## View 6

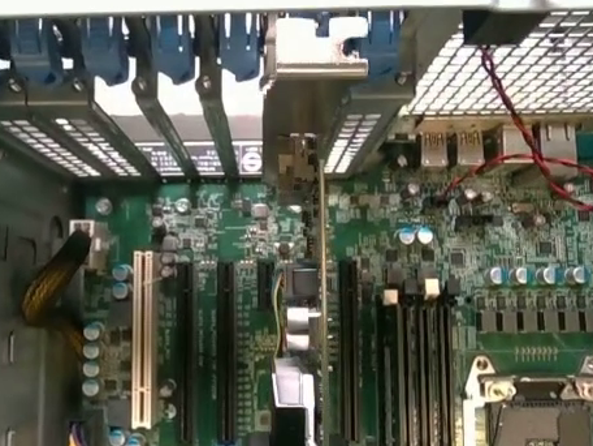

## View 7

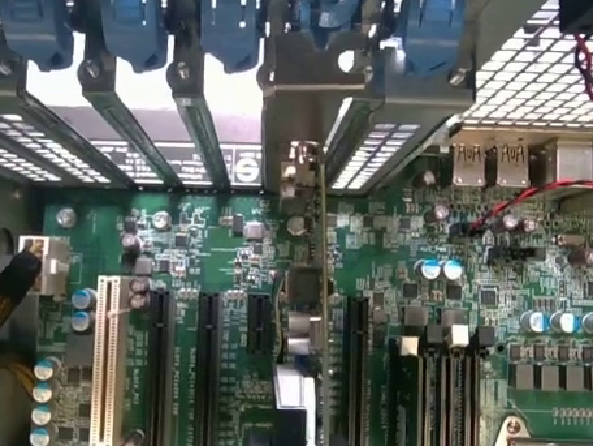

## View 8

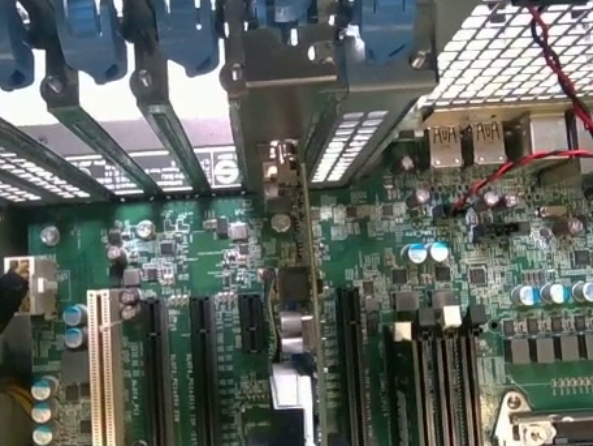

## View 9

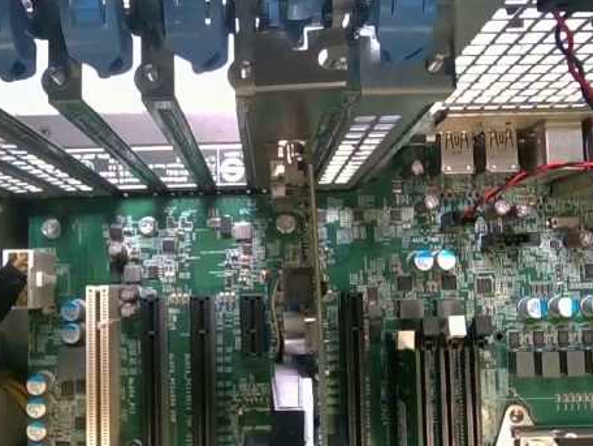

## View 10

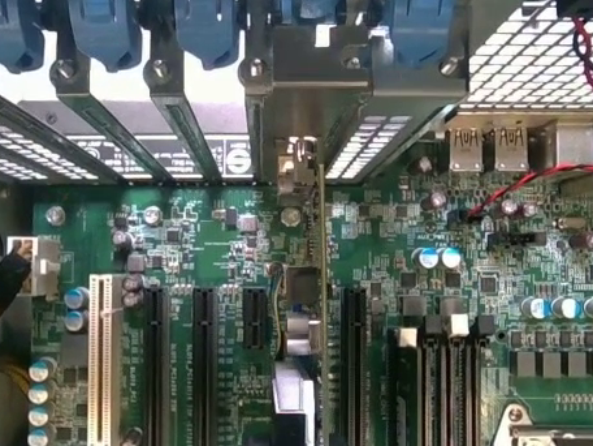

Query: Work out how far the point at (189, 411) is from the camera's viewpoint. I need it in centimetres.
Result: 21 cm
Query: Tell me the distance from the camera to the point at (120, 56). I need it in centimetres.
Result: 10 cm
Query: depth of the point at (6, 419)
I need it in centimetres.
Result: 20 cm
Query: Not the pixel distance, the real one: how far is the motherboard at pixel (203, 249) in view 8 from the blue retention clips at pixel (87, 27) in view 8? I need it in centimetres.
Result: 13 cm
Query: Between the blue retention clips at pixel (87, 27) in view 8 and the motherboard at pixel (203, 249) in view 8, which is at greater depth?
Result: the motherboard
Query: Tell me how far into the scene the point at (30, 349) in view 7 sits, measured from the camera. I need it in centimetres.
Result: 21 cm
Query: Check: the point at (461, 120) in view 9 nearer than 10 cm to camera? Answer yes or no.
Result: no
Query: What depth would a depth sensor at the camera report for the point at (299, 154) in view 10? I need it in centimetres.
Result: 16 cm
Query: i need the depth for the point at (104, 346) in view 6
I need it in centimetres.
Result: 25 cm
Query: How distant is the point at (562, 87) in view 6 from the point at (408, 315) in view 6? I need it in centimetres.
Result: 12 cm
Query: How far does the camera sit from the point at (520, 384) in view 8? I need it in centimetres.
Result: 22 cm
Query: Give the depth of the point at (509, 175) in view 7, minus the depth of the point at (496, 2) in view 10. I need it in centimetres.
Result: 10 cm
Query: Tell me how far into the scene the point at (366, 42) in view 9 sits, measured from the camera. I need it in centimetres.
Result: 11 cm
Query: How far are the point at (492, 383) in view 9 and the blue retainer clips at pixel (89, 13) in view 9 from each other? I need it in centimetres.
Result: 20 cm
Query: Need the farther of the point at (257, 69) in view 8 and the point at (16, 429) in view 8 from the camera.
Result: the point at (16, 429) in view 8
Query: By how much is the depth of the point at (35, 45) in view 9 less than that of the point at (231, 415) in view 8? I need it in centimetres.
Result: 10 cm
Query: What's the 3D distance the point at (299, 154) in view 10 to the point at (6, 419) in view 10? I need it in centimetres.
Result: 16 cm
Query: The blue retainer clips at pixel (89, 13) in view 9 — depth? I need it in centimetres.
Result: 10 cm
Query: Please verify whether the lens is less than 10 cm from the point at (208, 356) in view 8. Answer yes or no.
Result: no
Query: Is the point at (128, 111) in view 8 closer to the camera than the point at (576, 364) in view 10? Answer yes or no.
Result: yes
